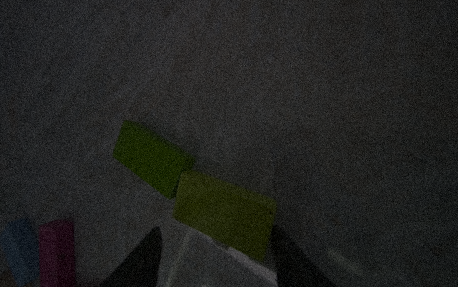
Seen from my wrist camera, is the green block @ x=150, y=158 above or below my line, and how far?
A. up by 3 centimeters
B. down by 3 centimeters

A

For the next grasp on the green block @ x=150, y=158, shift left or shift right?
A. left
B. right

A

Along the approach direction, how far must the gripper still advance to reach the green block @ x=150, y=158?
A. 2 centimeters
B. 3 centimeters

B

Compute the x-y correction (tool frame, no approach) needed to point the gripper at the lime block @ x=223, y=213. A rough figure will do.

Right by 0 centimeters, then up by 1 centimeter

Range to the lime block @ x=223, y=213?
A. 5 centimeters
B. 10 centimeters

B

